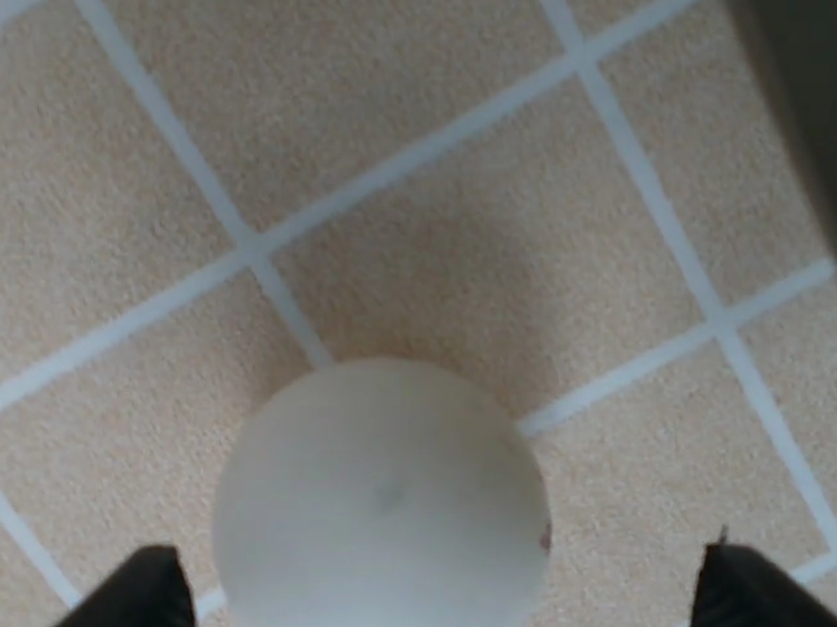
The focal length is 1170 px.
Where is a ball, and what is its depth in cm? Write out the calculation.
Pixel: (380, 523)
Edges: (219, 571), (545, 490)
Apparent size = √((545 − 219)² + (571 − 490)²) = 336 px
Physical size ≈ 3.6 cm
Distance from the camera = focal length × physical size ÷ apparent size = 1170 × 3.6 ÷ 336 = 12.5 cm
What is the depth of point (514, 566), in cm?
12.1
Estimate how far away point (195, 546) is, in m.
0.157
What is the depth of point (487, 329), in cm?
14.9
